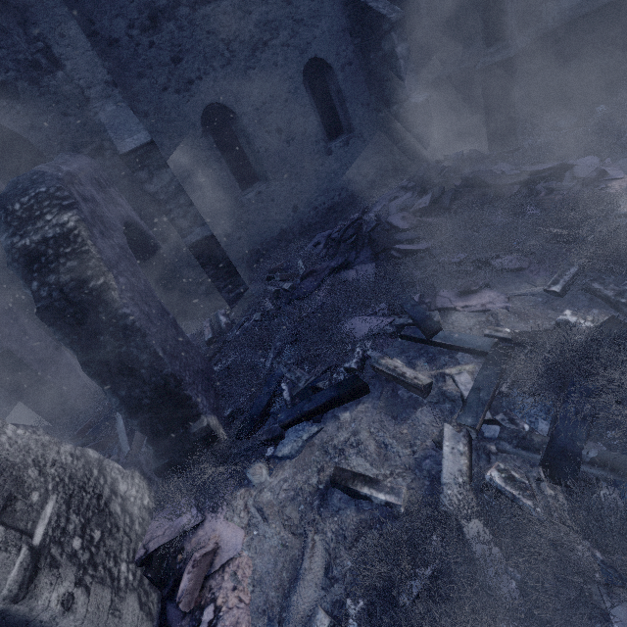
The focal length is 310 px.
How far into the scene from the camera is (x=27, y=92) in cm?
575

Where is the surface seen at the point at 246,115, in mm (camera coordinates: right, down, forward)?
(-1640, -4847, 7660)

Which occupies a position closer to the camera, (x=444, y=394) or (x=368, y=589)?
(x=368, y=589)

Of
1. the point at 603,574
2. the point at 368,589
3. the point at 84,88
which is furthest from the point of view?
the point at 84,88

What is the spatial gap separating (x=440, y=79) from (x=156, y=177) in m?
8.29

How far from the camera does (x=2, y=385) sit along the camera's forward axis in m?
5.88

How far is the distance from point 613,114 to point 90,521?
11.5 metres

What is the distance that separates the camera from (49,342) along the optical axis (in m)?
6.99

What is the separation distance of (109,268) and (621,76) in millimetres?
11037

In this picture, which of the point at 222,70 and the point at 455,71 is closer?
the point at 222,70

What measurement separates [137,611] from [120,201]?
21.1ft

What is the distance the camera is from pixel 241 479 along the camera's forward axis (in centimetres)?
373

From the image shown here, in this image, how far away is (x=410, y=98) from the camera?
323 inches

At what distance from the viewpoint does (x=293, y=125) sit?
8.20 m

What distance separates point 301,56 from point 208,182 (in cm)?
387

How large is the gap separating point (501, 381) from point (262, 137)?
7.71m

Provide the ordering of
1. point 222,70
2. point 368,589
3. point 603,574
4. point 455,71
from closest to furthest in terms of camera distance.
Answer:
point 603,574 → point 368,589 → point 222,70 → point 455,71

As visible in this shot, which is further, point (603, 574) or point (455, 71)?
point (455, 71)

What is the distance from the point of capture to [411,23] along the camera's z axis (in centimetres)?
865

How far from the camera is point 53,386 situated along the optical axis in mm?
6230

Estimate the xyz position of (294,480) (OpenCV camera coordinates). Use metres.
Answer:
(-0.22, 1.89, 3.55)

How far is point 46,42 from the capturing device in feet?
18.5

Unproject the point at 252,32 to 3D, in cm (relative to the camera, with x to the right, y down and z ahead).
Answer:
(-140, -641, 716)
